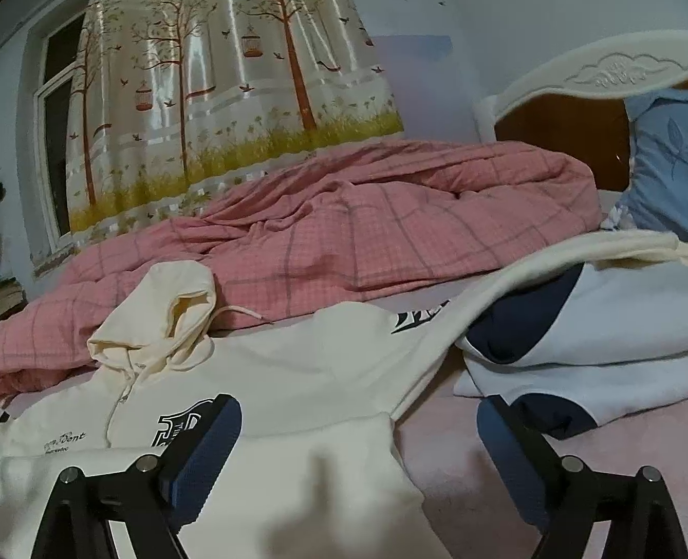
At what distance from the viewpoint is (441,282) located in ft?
1.546

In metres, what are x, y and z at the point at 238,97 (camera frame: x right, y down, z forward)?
(-0.368, -0.636, 0.919)

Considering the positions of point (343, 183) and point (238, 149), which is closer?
point (343, 183)

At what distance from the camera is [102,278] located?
59.7cm

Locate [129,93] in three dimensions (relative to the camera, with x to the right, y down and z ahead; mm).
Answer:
(-855, -764, 876)

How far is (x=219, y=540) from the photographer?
0.135 meters

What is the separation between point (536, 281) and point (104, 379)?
60.2cm

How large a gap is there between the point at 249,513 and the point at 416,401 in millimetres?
162

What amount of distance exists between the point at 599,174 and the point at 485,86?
2.429ft

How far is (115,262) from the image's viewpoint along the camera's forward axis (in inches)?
24.45

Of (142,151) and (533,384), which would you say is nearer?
(533,384)

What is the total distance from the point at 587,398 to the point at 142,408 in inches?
18.12

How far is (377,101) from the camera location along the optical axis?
1029 millimetres

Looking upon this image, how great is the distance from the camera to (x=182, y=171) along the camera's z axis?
3.430ft

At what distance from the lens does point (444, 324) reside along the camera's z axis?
241 millimetres

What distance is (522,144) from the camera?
2.080ft

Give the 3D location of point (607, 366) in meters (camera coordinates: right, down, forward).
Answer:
(0.191, 0.058, 0.163)

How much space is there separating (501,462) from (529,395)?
0.387 ft

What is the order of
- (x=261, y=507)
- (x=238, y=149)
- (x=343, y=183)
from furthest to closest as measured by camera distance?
(x=238, y=149), (x=343, y=183), (x=261, y=507)

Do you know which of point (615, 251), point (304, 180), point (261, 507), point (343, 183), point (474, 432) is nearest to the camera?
point (261, 507)

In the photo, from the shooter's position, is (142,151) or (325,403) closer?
(325,403)

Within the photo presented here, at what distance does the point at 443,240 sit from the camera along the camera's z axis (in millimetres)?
498

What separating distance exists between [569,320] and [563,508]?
178 millimetres
